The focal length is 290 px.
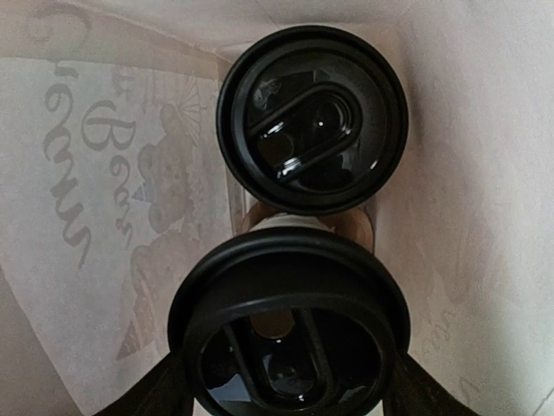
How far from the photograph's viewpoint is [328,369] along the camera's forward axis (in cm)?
7.2

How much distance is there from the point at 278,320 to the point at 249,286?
0.040 feet

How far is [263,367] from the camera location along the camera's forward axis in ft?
0.249

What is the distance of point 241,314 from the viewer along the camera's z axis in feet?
0.223

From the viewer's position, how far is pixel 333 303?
67 mm

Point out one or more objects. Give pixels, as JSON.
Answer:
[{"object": "bag", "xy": [103, 216]}]

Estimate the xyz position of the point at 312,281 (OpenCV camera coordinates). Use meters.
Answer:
(0.007, 0.016, 0.071)

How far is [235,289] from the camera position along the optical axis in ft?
0.239

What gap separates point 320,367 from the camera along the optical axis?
0.073m

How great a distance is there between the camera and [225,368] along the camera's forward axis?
0.244 feet

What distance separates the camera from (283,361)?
76 mm

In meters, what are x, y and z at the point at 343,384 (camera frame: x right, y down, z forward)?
(0.017, 0.048, 0.073)

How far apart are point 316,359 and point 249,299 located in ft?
0.086

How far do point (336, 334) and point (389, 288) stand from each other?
0.023 meters

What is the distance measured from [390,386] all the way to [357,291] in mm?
34
